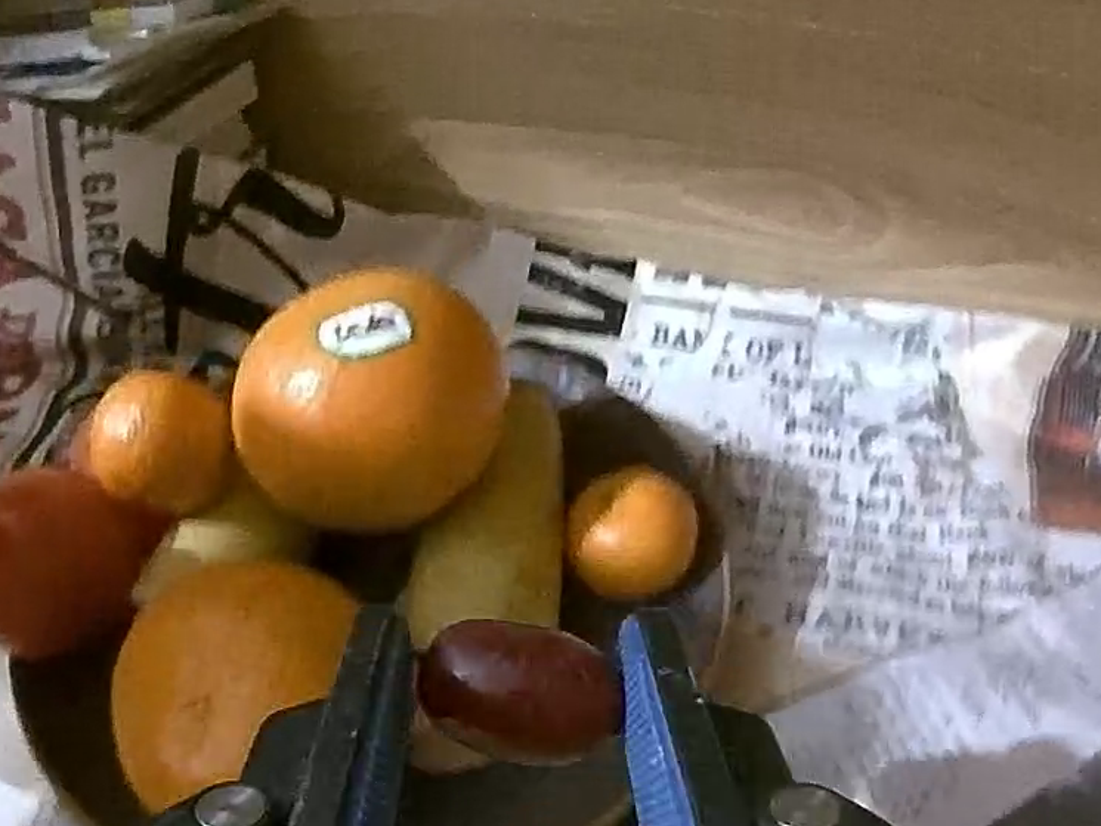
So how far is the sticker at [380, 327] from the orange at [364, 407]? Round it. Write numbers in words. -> Two centimetres
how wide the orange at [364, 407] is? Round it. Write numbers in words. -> Six centimetres
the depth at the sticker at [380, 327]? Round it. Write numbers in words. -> Nineteen centimetres
